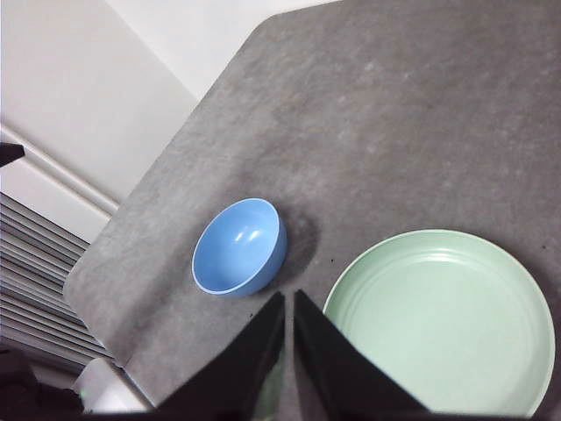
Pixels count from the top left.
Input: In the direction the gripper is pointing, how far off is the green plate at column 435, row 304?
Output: approx. 21.0 cm
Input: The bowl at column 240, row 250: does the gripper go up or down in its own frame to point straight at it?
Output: down
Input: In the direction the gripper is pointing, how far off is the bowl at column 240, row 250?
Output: approx. 38.3 cm
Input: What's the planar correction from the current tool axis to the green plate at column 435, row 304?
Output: 13.8 cm right and 14.6 cm down
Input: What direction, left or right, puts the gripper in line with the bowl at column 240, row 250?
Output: left
